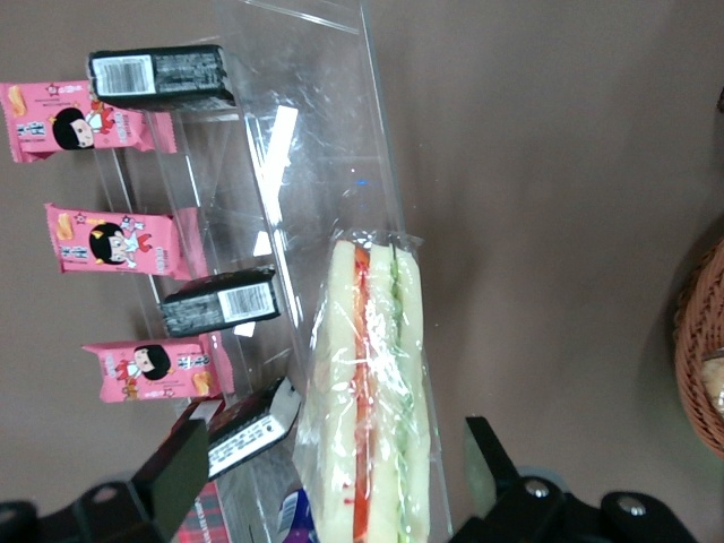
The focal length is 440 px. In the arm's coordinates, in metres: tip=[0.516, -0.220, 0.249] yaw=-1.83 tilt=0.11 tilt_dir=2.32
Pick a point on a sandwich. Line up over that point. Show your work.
Sandwich: at (369, 397)
Spot straight below the gripper: (352, 364)
Gap right in the picture ≈ 0.007 m
Gap up in the picture ≈ -0.013 m
Picture right, in the arm's axes = (cos(yaw), sin(yaw)) = (cos(-1.83), sin(-1.83)) = (-0.256, -0.967)
Picture up, in the arm's axes = (-sin(yaw), cos(yaw)) = (0.967, -0.256)
Move = gap right × picture right + gap up × picture up = 0.007 × (-0.256, -0.967) + (-0.013) × (0.967, -0.256) = (-0.014, -0.003) m
Target = tip + move = (0.516, -0.220) + (-0.014, -0.003) = (0.502, -0.223) m
Length of the move = √((-0.014)² + (-0.003)²) = 0.014 m
Lined up before the move (within 0.02 m)? 0.014 < 0.02, so yes
